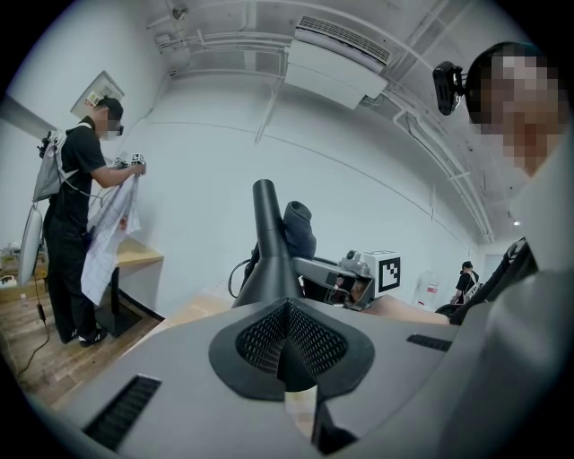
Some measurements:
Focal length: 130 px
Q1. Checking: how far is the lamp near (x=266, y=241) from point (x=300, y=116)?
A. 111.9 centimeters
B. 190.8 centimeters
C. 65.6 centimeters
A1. B.

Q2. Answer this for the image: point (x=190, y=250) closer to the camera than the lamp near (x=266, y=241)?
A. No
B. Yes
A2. A.

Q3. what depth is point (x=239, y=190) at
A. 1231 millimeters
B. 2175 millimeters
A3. A.

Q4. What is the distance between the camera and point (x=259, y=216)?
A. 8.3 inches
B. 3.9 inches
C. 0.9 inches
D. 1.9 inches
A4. A.

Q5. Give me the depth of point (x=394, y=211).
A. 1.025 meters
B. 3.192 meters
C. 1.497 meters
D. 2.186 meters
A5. C.

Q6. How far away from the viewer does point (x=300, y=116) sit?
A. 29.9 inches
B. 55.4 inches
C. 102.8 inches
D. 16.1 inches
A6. B.

